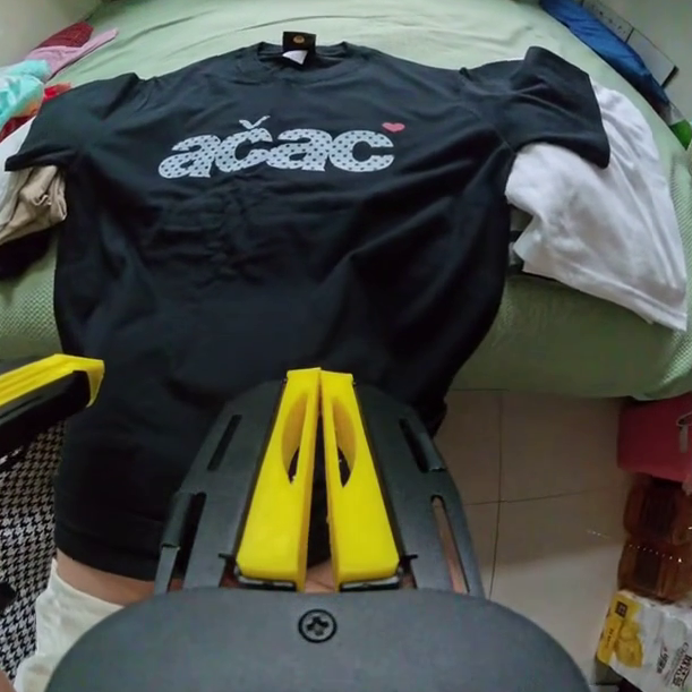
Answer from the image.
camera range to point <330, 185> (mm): 373
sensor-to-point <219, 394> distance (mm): 264
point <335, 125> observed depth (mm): 407
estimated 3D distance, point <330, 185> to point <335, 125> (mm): 128
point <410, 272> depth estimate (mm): 341
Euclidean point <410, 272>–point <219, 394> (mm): 234
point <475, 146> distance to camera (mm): 347
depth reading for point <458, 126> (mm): 368
